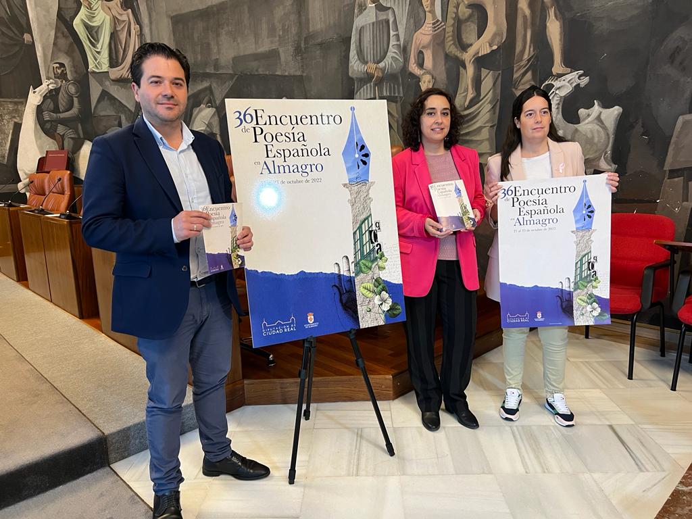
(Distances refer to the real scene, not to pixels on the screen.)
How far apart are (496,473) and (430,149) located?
1516mm

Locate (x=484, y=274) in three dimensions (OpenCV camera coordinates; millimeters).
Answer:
(1344, 141, 4797)

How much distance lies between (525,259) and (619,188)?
1917 millimetres

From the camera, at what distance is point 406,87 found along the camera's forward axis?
4.83 meters

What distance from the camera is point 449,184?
7.15 feet

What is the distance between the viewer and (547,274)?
7.80 feet

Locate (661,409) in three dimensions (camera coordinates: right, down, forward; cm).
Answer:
(174, 83, 272)

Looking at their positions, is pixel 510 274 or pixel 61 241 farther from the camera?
pixel 61 241

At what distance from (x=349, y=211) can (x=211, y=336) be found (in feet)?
2.45

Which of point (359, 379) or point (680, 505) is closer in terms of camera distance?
point (680, 505)

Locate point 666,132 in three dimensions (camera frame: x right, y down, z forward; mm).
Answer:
(2275, -899, 3500)

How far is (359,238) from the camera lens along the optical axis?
209 cm

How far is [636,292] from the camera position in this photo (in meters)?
3.22

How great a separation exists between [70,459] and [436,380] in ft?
5.80

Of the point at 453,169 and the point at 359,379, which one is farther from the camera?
the point at 359,379

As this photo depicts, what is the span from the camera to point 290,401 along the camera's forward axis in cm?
287

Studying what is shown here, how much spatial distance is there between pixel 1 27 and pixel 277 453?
8.77 metres

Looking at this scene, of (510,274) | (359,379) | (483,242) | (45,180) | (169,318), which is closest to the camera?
(169,318)

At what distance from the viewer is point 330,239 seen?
2.04m

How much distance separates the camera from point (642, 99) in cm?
357

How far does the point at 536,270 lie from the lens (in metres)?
2.38

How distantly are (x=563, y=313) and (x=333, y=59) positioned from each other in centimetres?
416

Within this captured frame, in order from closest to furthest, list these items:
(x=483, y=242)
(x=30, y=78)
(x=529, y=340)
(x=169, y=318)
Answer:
1. (x=169, y=318)
2. (x=529, y=340)
3. (x=483, y=242)
4. (x=30, y=78)
